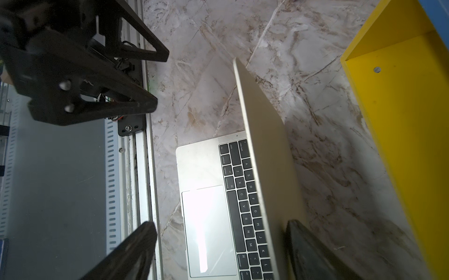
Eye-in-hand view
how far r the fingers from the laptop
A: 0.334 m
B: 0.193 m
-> B
